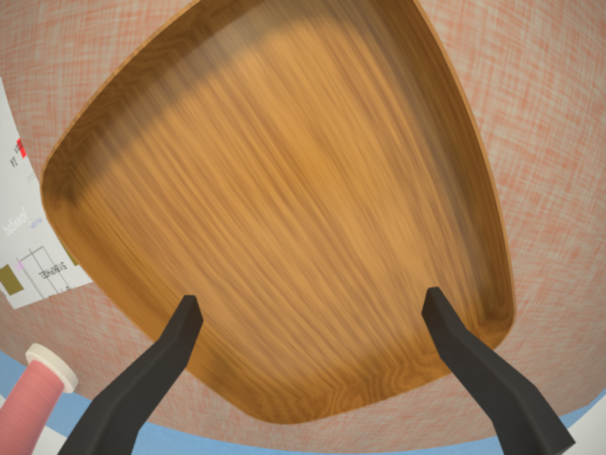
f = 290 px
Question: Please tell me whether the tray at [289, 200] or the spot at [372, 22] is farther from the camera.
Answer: The farther one is the tray at [289, 200].

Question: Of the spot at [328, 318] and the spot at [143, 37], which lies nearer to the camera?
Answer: Looks like the spot at [143, 37].

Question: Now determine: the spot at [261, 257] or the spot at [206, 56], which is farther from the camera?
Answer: The spot at [261, 257] lies farther out.

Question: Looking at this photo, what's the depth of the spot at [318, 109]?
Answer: Depth: 0.144m.

